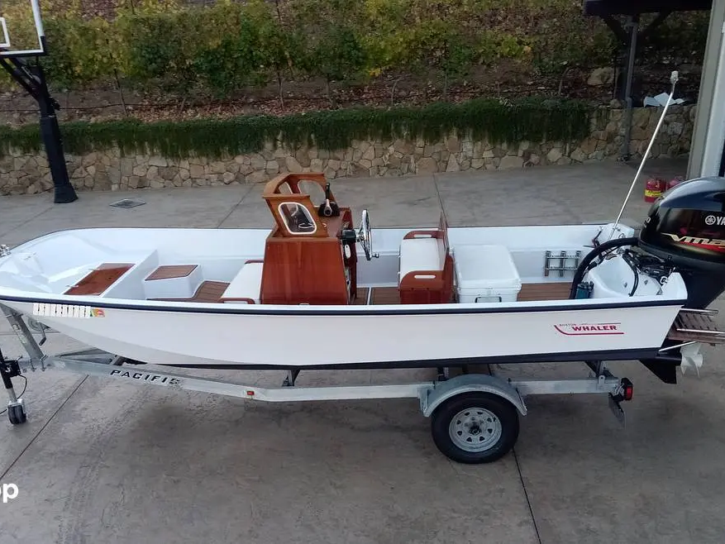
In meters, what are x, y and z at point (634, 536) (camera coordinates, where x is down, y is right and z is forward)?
(1.33, 1.37, 3.09)

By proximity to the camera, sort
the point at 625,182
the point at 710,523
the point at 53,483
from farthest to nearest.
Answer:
the point at 625,182 → the point at 53,483 → the point at 710,523

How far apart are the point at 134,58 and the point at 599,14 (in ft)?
25.1

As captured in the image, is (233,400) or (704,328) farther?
(233,400)

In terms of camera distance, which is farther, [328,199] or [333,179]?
[333,179]

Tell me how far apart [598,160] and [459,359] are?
8.53 metres

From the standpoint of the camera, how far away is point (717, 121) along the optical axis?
300 inches

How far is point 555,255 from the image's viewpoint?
14.4 feet

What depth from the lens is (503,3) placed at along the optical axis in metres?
11.1

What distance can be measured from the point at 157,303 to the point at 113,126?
8.37 meters

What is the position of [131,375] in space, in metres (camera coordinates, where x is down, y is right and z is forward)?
(0.64, -1.42, 3.79)

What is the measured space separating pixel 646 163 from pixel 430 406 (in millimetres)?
8723

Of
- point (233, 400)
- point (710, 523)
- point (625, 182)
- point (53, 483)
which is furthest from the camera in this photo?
point (625, 182)

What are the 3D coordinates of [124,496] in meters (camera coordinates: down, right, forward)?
(1.30, -1.38, 3.57)

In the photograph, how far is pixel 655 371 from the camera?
3671 millimetres

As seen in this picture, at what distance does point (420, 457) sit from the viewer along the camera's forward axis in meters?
3.76

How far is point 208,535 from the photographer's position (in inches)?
128

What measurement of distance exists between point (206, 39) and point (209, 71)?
536 millimetres

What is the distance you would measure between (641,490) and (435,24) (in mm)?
9120

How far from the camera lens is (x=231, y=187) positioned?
35.3ft

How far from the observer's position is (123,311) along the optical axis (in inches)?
135

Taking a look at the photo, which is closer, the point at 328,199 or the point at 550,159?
the point at 328,199

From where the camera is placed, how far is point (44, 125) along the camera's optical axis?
380 inches
